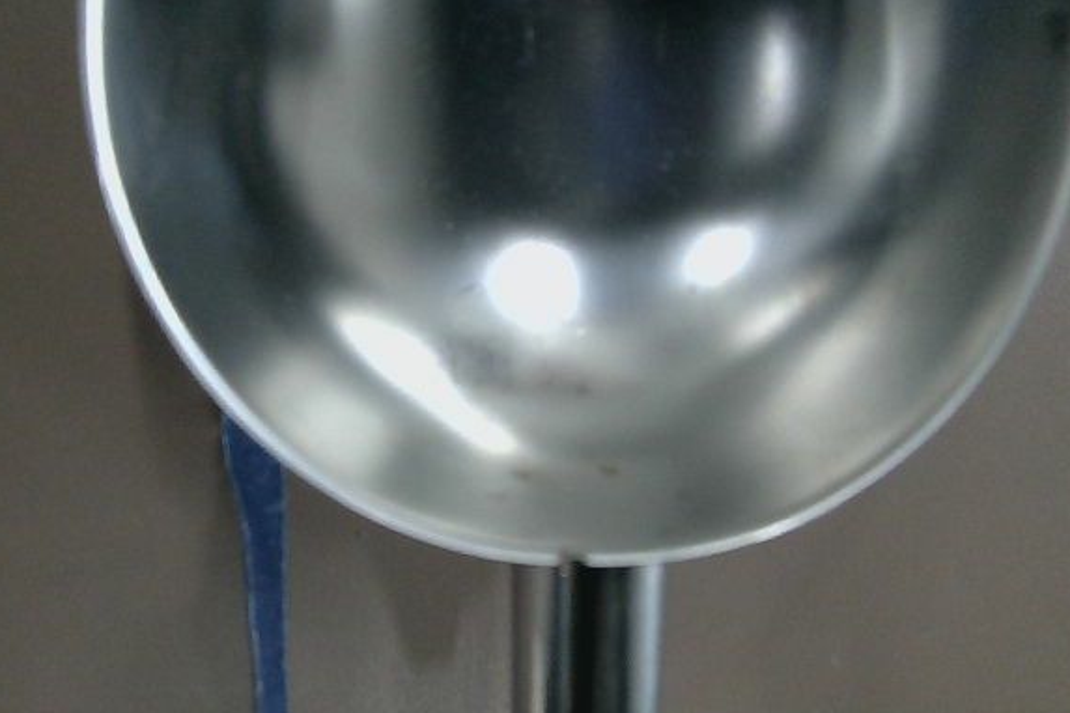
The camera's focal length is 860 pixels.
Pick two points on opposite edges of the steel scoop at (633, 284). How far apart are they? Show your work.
Actual span ≈ 10.1 cm
Endpoints: (142, 284), (1033, 284)
Span in pixels = 1033 - 142 = 891 px
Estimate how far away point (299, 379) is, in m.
0.100
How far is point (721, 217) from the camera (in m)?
0.118
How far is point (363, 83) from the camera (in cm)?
11.2
